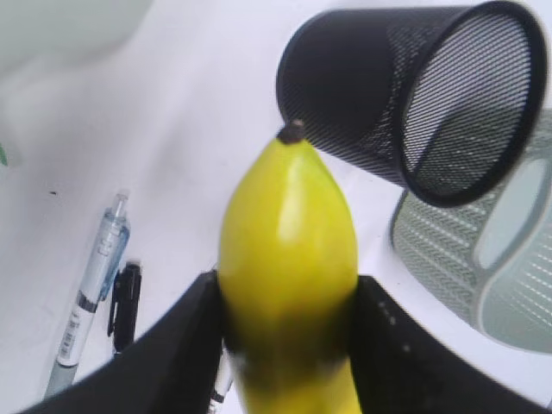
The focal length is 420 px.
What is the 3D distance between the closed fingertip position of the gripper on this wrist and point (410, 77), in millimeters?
91

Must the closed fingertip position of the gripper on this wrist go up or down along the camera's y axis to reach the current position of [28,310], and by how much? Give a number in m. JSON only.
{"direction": "down", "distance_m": 0.029}

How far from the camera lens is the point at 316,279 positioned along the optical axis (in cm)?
9.5

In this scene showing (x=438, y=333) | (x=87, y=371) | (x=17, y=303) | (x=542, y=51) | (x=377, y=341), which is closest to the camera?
(x=377, y=341)

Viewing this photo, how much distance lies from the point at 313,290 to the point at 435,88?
0.128 m

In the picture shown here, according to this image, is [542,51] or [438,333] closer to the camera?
[542,51]

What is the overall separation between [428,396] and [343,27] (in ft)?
0.550

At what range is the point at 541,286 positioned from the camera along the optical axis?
36.9 centimetres

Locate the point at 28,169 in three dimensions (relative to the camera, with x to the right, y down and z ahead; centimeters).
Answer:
(-11.4, -1.0, 19.6)

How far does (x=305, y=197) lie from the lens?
0.302ft

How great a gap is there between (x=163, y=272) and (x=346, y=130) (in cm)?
13.7

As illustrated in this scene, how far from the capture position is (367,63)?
16.8cm

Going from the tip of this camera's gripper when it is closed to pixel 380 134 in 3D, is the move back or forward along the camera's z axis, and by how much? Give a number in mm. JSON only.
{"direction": "forward", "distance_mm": 41}

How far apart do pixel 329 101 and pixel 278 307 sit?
4.60 inches

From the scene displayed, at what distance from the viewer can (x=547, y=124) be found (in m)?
0.235

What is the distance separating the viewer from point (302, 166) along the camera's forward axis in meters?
0.094

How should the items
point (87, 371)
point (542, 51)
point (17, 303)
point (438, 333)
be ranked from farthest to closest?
1. point (438, 333)
2. point (87, 371)
3. point (17, 303)
4. point (542, 51)

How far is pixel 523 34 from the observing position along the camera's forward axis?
17.7 cm

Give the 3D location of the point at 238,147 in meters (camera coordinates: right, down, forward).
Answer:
(-0.022, -0.025, 0.242)

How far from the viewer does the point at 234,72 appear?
226 mm

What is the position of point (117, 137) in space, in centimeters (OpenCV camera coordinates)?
(-7.8, -2.6, 20.9)

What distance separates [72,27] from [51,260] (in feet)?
0.368

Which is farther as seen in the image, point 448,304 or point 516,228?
point 448,304

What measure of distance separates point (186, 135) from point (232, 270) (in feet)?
0.462

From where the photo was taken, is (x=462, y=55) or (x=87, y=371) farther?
(x=87, y=371)

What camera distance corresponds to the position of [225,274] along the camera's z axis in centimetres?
10.1

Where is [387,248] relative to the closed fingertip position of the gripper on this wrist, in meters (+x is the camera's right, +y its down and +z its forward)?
(0.085, 0.013, 0.210)
